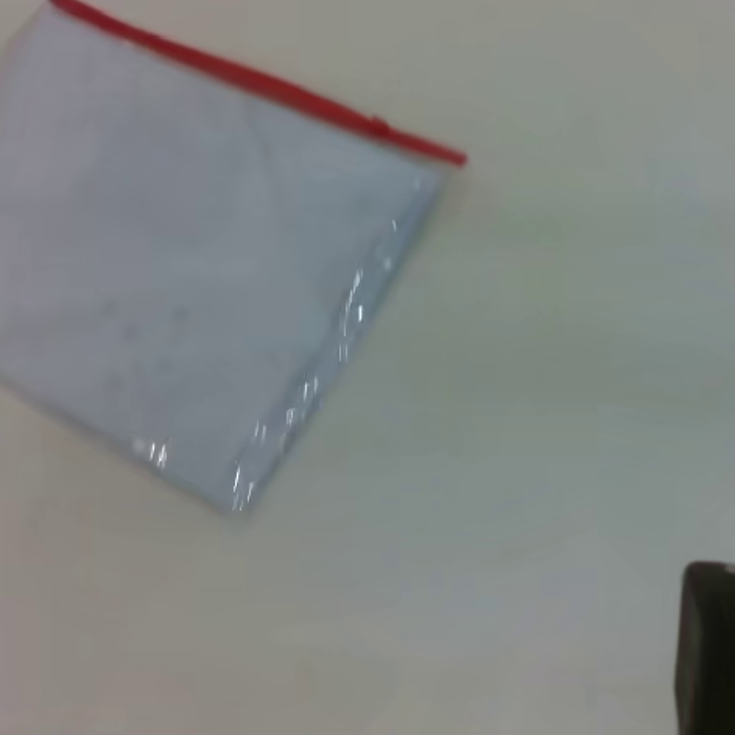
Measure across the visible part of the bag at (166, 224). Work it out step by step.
Actual size ~ 23.7 cm
Edges: (59, 413), (255, 71)
Size in the image = sqrt((255 - 59)**2 + (413 - 71)**2) = 394 px
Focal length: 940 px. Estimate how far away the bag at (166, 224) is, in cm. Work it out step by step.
Distance from the camera = focal length * actual size / size in the image = 940 * 23.7 / 394 = 56.5 cm
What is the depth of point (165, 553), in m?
0.480
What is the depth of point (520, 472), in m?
0.483
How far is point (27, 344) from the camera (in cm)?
53.1
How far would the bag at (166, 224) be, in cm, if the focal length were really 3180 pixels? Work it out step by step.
Distance from the camera = focal length * actual size / size in the image = 3180 * 23.7 / 394 = 191.3 cm
